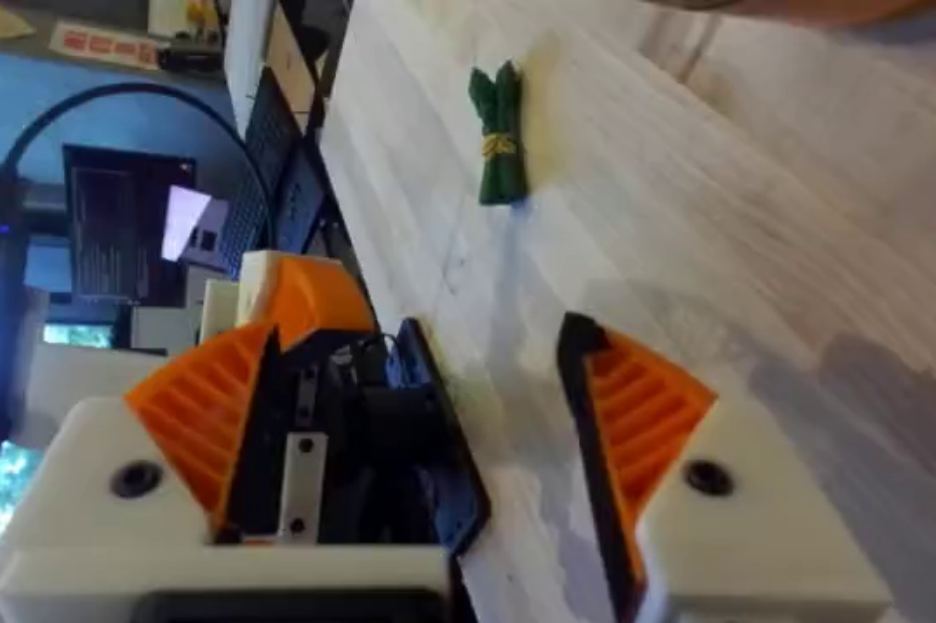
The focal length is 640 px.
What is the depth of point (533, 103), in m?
0.419
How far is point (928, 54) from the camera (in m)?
0.208
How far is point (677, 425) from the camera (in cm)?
16.1
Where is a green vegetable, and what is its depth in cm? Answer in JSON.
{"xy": [500, 113], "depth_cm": 43.0}
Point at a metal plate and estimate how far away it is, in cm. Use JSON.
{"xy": [301, 486], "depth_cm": 30.8}
